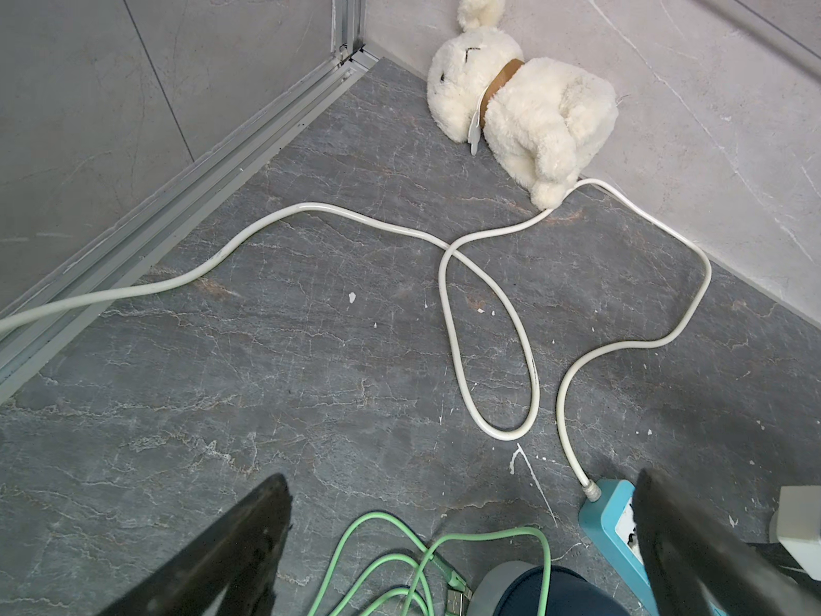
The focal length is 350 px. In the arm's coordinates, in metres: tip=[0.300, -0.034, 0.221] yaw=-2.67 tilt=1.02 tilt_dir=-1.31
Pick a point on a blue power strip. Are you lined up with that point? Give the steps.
Blue power strip: at (607, 525)
Where the gripper would land if lowered vertically: (375, 504)
Gap right in the image ≈ 0.183 m
Gap up in the image ≈ -0.015 m
Image right, in the arm's axes = (cos(yaw), sin(yaw)) = (cos(-2.67), sin(-2.67)) = (-0.891, -0.454)
Image up, in the arm's axes = (-sin(yaw), cos(yaw)) = (0.454, -0.891)
Move = gap right × image right + gap up × image up = 0.183 × (-0.891, -0.454) + (-0.015) × (0.454, -0.891) = (-0.170, -0.070) m
Target = tip + move = (0.300, -0.034) + (-0.170, -0.070) = (0.130, -0.104) m
Length of the move = √((-0.170)² + (-0.070)²) = 0.184 m
Lined up (within 0.02 m)? 0.184 ≥ 0.02, so no
